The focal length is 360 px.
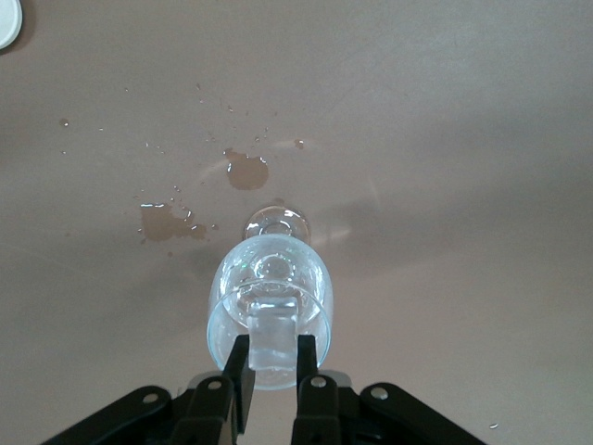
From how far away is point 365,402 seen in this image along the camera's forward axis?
107mm

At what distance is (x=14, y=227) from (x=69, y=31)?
8.01 inches

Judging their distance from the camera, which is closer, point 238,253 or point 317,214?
point 238,253

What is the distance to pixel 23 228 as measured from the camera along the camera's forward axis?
368 millimetres

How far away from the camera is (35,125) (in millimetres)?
346

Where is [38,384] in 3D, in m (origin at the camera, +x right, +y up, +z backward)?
(-0.298, -0.184, -0.408)

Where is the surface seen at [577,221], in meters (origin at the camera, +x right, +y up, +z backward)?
(0.298, 0.003, -0.379)

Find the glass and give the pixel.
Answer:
(269, 311)

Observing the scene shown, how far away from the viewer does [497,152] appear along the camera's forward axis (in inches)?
14.23

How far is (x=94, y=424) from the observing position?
0.097m

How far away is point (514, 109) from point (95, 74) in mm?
408

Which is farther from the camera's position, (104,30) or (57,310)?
(57,310)

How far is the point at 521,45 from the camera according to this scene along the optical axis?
340 millimetres

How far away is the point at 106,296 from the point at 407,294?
328mm

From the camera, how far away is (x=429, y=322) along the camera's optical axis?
1.316 feet

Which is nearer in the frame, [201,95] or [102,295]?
[201,95]

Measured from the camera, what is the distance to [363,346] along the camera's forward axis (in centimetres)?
40.6

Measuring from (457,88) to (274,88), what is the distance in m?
0.178

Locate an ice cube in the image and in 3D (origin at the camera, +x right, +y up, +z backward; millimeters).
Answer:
[271,341], at (-12, -52, -160)
